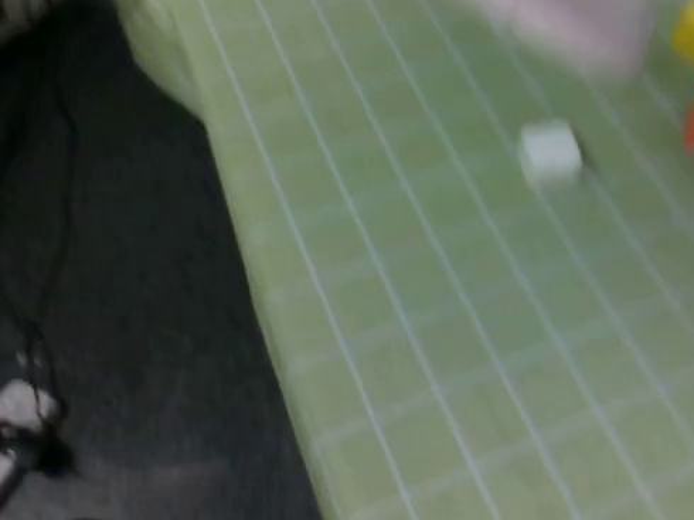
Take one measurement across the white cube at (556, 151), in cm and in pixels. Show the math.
Actual size ≈ 4.0 cm
Opposite edges: (520, 158), (580, 148)
Size in the image = sqrt((580 - 520)^2 + (158 - 148)^2) = 61 px
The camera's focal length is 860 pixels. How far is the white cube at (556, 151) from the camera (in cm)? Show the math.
Distance from the camera = focal length * actual size / size in the image = 860 * 4.0 / 61 = 56.4 cm
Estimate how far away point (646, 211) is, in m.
0.557
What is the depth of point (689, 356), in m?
0.502
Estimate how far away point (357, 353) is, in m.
0.498
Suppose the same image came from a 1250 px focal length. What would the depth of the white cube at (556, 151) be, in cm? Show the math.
Distance from the camera = focal length * actual size / size in the image = 1250 * 4.0 / 61 = 82.0 cm
